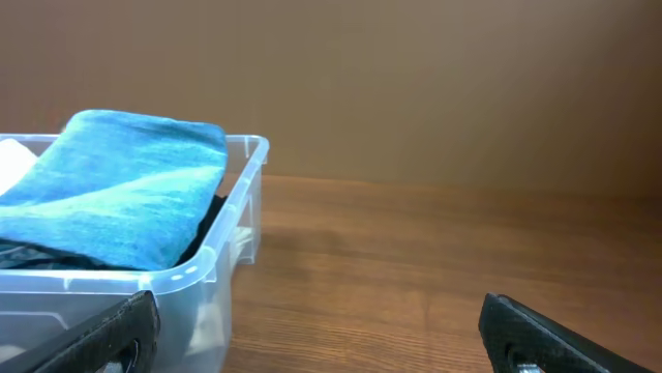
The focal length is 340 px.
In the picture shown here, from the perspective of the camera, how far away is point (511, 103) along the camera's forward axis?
1.782 ft

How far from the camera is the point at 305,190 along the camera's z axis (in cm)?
59.5

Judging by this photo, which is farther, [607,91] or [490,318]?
[607,91]

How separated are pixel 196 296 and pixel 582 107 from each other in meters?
0.618

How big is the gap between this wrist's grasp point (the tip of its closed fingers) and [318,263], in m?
0.323

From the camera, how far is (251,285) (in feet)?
1.235

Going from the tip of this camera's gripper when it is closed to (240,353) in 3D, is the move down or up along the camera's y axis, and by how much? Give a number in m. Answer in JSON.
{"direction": "down", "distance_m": 0.115}

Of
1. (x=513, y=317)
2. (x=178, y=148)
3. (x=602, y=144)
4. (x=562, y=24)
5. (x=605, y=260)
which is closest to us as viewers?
(x=513, y=317)

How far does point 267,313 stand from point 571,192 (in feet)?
1.866

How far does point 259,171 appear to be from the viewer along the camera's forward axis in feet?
1.170

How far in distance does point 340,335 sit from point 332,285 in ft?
0.224

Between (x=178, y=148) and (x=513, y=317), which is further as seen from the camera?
(x=178, y=148)

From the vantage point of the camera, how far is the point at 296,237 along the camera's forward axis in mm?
463

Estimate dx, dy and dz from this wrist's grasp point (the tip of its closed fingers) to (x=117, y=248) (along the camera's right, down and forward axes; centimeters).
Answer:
(-13.6, 0.6, 12.1)

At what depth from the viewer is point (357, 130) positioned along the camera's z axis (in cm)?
59.7

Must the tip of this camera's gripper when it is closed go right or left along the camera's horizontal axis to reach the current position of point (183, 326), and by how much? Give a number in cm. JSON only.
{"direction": "left", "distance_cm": 9.2}

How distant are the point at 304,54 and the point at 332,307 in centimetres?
39.9

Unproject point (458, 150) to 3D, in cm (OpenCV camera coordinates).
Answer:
(23.0, -6.1, 58.9)

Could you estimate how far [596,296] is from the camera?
0.366 m

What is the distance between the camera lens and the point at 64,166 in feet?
1.071

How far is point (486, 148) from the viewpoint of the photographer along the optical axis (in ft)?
1.906

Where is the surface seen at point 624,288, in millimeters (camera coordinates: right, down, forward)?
(337, 117, 378)

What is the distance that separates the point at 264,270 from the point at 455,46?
1.427 ft

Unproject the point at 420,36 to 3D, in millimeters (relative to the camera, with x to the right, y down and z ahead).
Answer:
(143, -229, 517)

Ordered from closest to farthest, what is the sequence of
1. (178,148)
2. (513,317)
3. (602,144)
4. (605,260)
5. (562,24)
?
(513,317) < (178,148) < (605,260) < (562,24) < (602,144)

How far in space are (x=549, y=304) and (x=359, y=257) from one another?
212 mm
